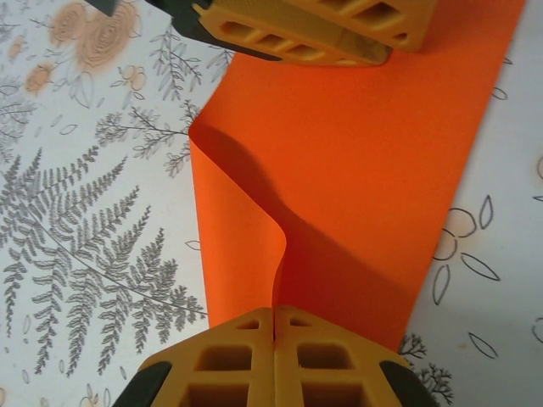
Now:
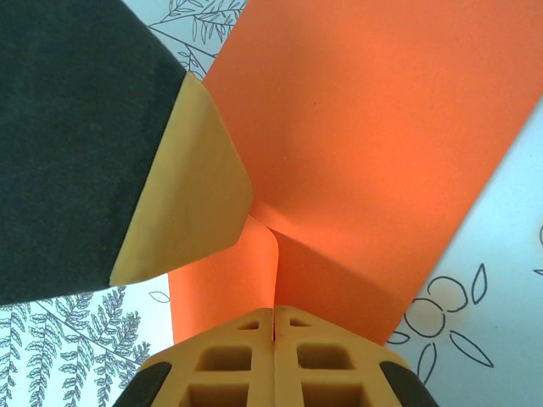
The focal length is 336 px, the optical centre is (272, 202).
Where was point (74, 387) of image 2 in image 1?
[112, 332]
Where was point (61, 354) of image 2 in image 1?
[100, 304]
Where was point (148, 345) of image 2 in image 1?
[184, 289]
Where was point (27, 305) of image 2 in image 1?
[68, 262]
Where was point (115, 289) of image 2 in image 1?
[153, 242]
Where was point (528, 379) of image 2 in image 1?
[529, 287]
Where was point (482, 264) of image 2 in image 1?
[488, 196]
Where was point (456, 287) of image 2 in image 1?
[466, 217]
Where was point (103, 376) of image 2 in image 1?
[141, 319]
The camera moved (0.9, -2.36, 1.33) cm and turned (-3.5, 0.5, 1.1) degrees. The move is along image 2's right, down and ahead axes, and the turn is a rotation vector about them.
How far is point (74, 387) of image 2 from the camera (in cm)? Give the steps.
Match in image 1: (112, 332)
Lens distortion: small
With the camera's turn undone = (112, 332) rotated by (3.5, -0.5, -1.1) degrees = (114, 312)
Parallax in y = 312 - 387 = -75 px
Pixels from centre = 312 - 202 = 110 px
Depth = (focal length * move down - pixels from centre * move ahead) / parallax = (336 * (-2.36) - 110 * 1.33) / (-75) = (-792.96 - 146.3) / (-75) = -939.26 / (-75) = 12.5 cm
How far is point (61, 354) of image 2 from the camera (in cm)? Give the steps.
Match in image 1: (100, 304)
Lens distortion: small
With the camera's turn undone = (100, 304) rotated by (3.5, -0.5, -1.1) degrees = (101, 286)
Parallax in y = 286 - 354 = -68 px
Pixels from centre = 286 - 202 = 84 px
Depth = (focal length * move down - pixels from centre * move ahead) / parallax = (336 * (-2.36) - 84 * 1.33) / (-68) = (-792.96 - 111.72) / (-68) = -904.68 / (-68) = 13.3 cm
